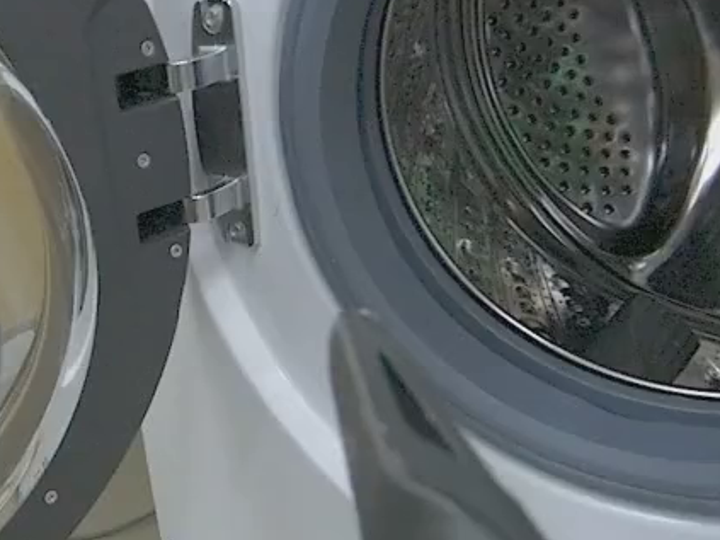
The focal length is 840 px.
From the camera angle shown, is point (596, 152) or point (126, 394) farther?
point (596, 152)

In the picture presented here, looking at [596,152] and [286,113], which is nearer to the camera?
[286,113]

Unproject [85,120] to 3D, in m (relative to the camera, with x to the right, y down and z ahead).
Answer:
(-0.138, -0.077, 0.409)

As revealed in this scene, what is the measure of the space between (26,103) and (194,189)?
4.75 inches

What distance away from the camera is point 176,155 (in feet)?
1.480

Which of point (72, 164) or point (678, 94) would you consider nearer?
point (72, 164)

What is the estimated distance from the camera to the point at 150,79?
0.436 metres

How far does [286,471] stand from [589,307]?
353 millimetres

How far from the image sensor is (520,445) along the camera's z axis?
1.484 feet

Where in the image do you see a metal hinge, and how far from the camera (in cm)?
[208, 121], 46.6 cm

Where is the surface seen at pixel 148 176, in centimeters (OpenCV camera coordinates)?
(-11.4, -5.1, 44.3)

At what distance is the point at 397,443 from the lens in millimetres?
92

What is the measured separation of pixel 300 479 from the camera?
0.538 m

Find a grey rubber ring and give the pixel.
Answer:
(334, 247)

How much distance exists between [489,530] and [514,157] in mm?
774

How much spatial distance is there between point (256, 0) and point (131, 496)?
2.201 feet

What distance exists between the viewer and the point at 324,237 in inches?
18.67

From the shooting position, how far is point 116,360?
459 mm

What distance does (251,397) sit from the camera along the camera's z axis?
53.5 centimetres
